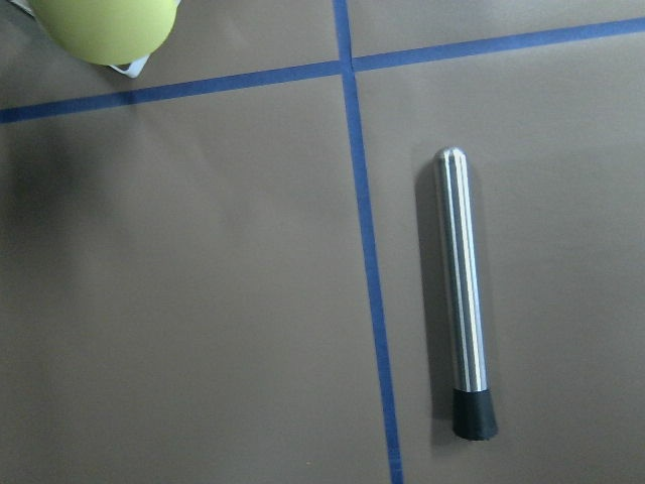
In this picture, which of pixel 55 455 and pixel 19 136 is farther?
pixel 55 455

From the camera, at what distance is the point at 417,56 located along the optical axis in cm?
33.4

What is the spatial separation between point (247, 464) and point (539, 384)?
0.232 metres

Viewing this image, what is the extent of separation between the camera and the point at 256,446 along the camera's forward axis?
1.190ft

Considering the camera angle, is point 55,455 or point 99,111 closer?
point 99,111

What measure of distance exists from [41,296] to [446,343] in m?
0.308

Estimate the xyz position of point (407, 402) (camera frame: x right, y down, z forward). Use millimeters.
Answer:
(65, 120, 358)

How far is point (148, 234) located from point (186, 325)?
0.074 metres

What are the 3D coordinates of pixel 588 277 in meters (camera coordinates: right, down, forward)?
(0.196, 0.024, 0.346)

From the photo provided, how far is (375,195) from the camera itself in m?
0.343

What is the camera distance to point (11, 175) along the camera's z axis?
346 mm

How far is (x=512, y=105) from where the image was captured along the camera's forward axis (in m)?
0.335

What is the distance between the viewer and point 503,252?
346 mm

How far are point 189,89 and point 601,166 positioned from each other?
302 millimetres

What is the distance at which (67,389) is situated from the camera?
361 millimetres

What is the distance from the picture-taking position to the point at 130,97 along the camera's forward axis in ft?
1.112

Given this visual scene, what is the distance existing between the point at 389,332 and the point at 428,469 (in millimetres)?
113

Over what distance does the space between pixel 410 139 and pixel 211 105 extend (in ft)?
0.480

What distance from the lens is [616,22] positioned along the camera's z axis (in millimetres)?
328

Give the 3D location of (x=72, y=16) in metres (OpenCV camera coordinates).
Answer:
(-0.119, -0.108, 0.221)
